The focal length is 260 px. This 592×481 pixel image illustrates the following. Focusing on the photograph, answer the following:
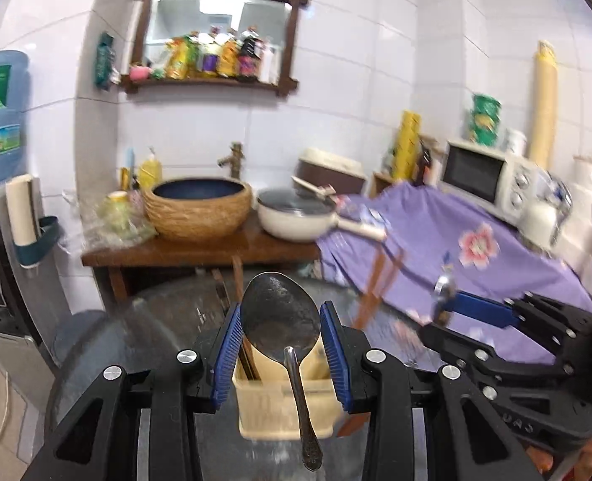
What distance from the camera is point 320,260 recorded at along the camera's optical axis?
862mm

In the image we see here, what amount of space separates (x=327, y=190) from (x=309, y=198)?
73mm

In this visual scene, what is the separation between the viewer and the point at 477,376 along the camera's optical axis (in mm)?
93

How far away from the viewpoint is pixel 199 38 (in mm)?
746

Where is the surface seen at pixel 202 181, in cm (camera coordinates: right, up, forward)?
(-37.7, 23.9, 97.9)

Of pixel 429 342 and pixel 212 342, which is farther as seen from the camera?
pixel 429 342

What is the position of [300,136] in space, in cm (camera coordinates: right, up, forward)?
(2.4, 48.0, 112.9)

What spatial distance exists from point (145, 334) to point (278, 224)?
523 mm

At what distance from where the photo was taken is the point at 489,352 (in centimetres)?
10.1

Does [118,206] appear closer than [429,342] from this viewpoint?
No

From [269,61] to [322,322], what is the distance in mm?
1079

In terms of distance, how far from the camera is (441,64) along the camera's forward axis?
94.2 centimetres

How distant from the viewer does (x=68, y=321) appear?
0.62 meters

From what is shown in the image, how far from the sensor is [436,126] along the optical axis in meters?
1.07

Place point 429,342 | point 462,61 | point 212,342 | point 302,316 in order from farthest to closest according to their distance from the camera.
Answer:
point 462,61 → point 429,342 → point 302,316 → point 212,342

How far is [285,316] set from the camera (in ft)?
0.36

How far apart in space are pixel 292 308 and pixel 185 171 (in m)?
1.08

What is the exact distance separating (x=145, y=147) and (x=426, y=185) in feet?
4.10

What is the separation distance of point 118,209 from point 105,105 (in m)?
0.42

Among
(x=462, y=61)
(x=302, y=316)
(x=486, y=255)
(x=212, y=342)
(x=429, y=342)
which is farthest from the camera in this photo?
(x=462, y=61)

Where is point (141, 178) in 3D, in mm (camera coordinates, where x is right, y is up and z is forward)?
(-622, 256, 888)

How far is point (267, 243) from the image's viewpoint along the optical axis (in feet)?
2.75

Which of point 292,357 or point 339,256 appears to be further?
point 339,256
